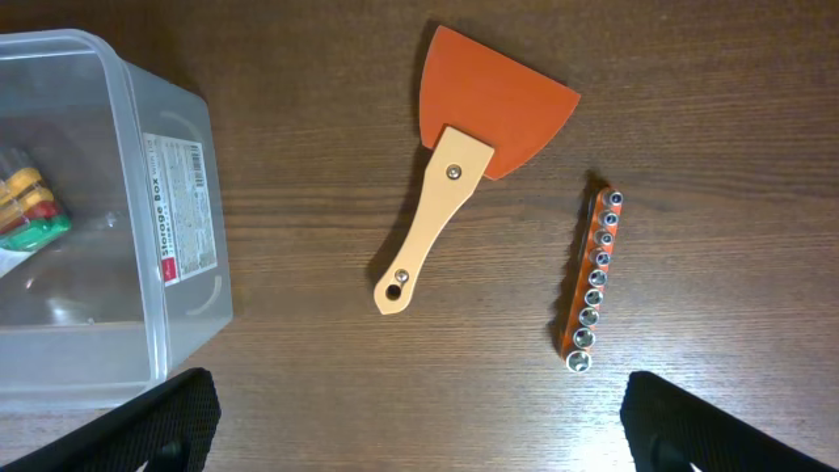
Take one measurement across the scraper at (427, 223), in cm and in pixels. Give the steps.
Actual size: about 18.3 cm
Edge pixels: (383, 314), (510, 59)
Size in the image = sqrt((510 - 383)^2 + (314 - 59)^2) = 285 px
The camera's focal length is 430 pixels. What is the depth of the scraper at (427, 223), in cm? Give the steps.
Distance = focal length * actual size / size in the image = 430 * 18.3 / 285 = 27.6 cm
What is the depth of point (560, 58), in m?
0.274
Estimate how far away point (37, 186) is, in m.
0.301
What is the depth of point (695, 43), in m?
0.267
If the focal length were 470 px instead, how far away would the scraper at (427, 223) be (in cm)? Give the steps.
Distance = focal length * actual size / size in the image = 470 * 18.3 / 285 = 30.2 cm
